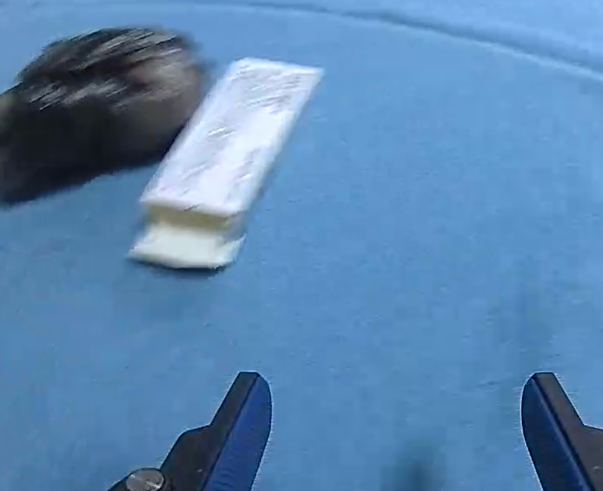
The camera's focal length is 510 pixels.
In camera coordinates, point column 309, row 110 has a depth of 26.0 cm.
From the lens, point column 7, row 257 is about 22.0 cm away.
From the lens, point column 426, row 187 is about 22.8 cm away.
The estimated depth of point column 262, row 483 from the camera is 16.2 cm.
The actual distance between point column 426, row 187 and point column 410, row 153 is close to 2.3 cm.
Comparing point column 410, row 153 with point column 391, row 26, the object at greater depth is point column 391, row 26.
